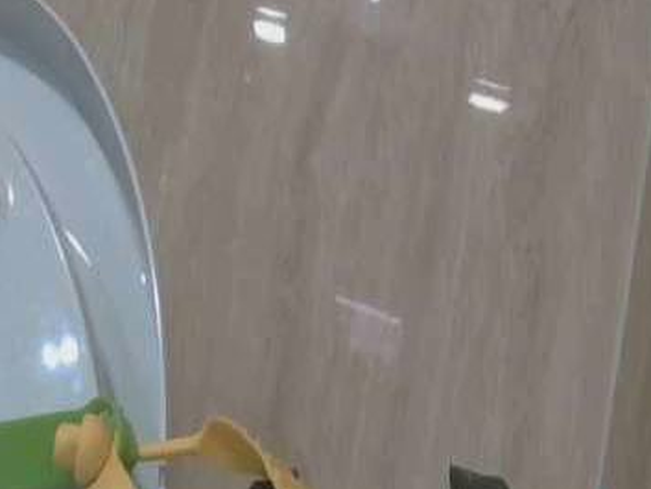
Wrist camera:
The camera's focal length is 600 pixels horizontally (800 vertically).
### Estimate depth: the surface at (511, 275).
53.3 centimetres

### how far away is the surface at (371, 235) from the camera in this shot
54.0 centimetres

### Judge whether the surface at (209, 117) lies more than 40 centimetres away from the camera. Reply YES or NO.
YES

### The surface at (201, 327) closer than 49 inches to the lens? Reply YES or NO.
YES

